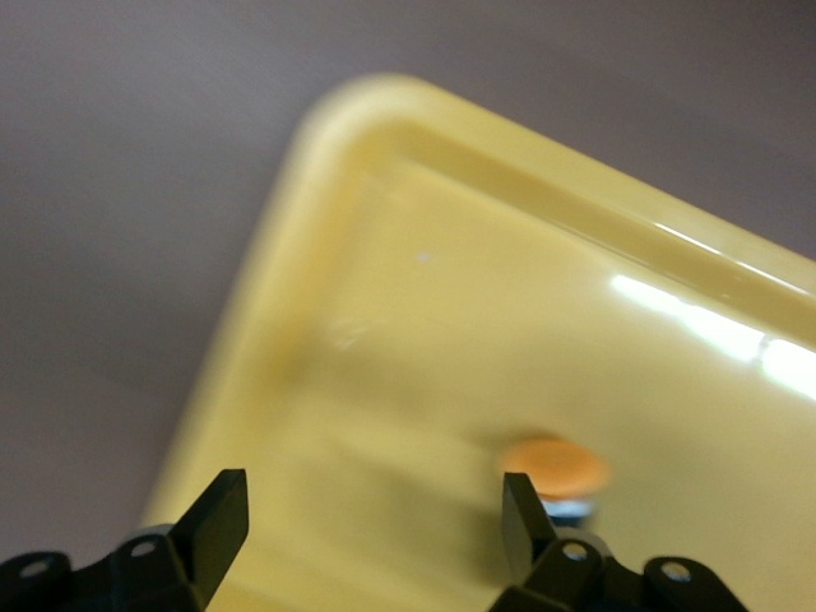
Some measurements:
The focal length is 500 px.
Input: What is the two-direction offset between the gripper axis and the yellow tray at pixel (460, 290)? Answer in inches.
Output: The sideways and vertical offset from the gripper's axis to the yellow tray at pixel (460, 290) is 1.3 inches to the right and 2.4 inches up.
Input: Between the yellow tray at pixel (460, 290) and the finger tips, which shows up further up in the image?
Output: The yellow tray at pixel (460, 290) is further up in the image.
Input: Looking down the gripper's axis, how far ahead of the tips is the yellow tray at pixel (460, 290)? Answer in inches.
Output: Depth-wise, along the approach, the yellow tray at pixel (460, 290) lies in front of the fingers by 2.2 inches.
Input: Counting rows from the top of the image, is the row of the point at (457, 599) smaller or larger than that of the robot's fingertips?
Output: The row number is larger for the point at (457, 599).
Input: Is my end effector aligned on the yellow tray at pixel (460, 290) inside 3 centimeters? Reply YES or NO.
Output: NO
